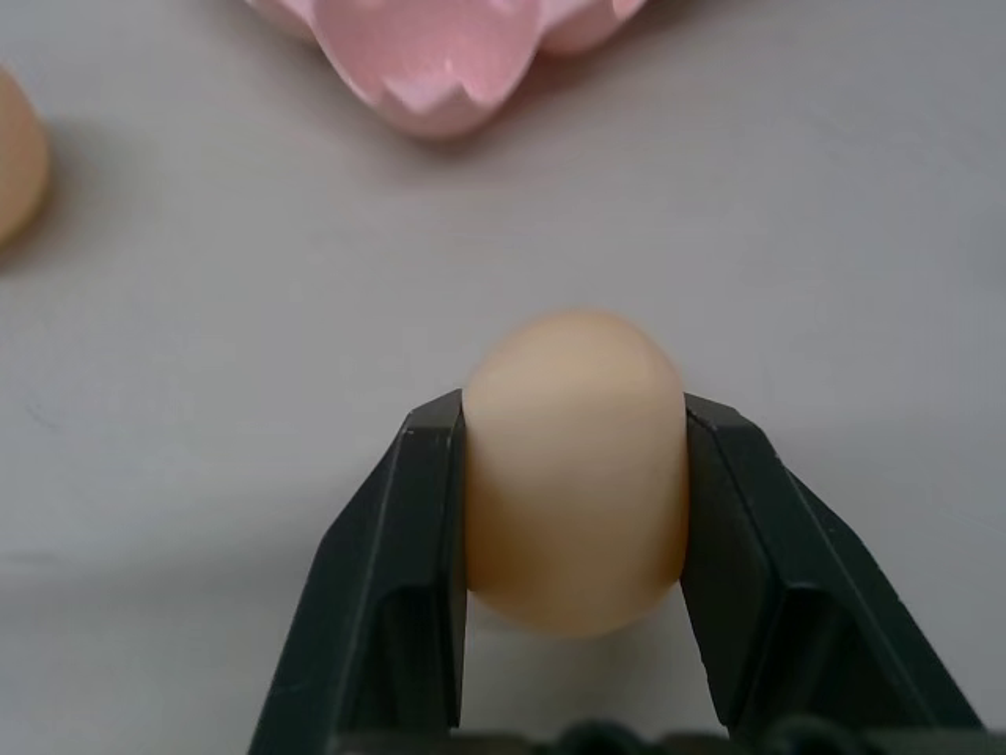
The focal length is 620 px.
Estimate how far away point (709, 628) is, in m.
0.07
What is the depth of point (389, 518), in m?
0.07
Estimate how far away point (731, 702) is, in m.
0.07
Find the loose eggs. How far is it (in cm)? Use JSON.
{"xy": [574, 469], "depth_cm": 7.8}
